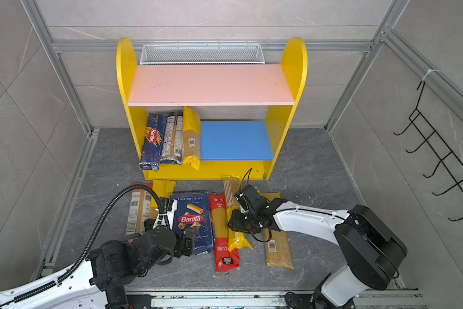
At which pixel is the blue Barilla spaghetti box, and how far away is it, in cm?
(151, 149), 91.4 cm
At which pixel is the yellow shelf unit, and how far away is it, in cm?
(256, 104), 73.8 cm
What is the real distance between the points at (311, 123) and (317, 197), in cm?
43.2
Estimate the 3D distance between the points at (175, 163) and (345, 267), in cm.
57.4
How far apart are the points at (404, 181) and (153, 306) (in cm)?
90.4
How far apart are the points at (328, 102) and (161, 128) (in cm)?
77.7
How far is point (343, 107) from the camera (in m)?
1.143
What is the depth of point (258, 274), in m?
0.815
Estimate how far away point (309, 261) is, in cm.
84.2
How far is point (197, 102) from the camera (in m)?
0.731
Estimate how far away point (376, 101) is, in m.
0.963
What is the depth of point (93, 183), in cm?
103.7
